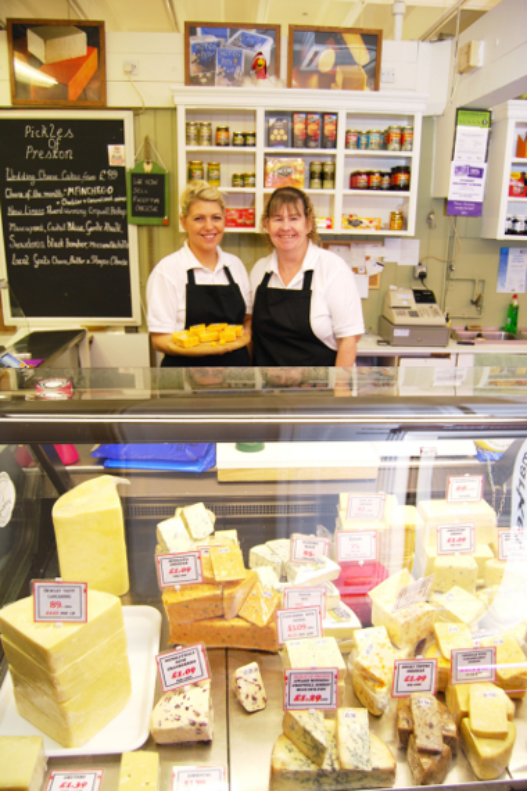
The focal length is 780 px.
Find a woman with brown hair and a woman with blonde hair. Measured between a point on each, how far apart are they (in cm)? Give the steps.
Woman with brown hair: pixel (301, 292), depth ≈ 288.2 cm
Woman with blonde hair: pixel (200, 285), depth ≈ 305.1 cm
Offset across the image ≈ 39.3 cm
Depth offset = 305.1 − 288.2 = 16.9 cm
Distance = √(offset across the image² + depth offset²) = √(39.3² + 16.9²) = 42.8 cm
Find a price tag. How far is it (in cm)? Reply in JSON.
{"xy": [60, 601], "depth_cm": 145.6}
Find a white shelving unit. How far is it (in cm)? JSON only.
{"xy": [344, 158], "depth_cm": 430.2}
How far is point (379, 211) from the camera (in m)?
4.463
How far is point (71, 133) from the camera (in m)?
4.279
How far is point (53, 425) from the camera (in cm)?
152.5
